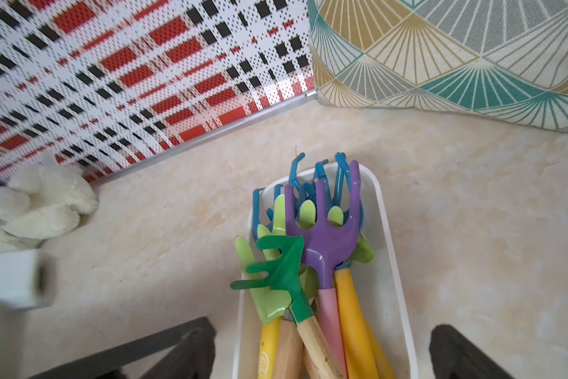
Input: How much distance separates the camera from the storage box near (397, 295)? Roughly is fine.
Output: 204 mm
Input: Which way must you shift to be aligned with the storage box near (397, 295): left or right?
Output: Right
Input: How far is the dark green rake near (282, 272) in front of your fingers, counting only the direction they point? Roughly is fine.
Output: 112 mm
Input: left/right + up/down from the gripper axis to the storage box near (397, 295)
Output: 66 mm to the right / 64 mm down
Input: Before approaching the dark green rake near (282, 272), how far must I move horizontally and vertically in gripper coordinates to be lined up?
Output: 35 mm to the left / 59 mm down
